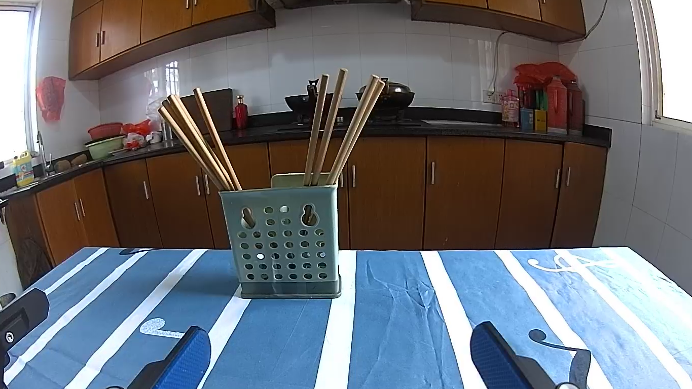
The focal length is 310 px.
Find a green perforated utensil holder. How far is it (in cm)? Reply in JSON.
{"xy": [284, 229], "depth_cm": 34.5}
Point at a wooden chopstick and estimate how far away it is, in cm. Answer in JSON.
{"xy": [320, 110], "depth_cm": 26.9}
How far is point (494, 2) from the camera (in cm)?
121.2
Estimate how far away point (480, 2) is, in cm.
122.3
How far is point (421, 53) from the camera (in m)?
1.687
